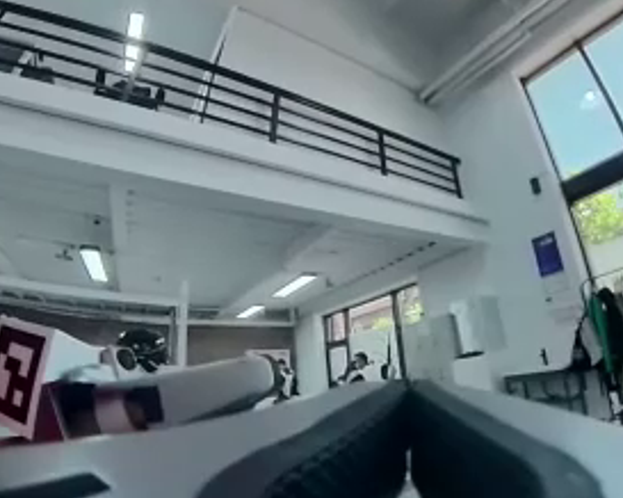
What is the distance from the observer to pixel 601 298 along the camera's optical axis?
2.338m

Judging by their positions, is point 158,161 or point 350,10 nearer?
point 158,161

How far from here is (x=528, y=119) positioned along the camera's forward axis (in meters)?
3.325

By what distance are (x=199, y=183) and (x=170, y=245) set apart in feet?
5.744

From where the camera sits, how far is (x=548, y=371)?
8.592 feet

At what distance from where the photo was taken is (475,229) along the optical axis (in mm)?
3701

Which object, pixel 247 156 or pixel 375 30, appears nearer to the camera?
pixel 247 156

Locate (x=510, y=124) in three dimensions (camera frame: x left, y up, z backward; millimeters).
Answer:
(-2393, 1534, -3565)

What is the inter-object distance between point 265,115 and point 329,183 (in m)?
1.044

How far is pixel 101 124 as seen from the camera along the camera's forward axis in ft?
7.952

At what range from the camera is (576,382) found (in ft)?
8.203

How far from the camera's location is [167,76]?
3.434 meters

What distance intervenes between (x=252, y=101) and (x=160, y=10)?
306.0cm

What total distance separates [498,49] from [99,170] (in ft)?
14.631

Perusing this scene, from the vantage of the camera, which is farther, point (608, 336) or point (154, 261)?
point (154, 261)

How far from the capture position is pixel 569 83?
309.0 cm

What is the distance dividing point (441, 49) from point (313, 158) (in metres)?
3.509

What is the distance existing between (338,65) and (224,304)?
15.683 feet

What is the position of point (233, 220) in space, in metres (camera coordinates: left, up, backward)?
(0.788, 0.278, -3.584)

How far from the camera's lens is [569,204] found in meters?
3.029

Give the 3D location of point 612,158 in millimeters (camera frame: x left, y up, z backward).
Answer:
(-3050, 888, -2565)
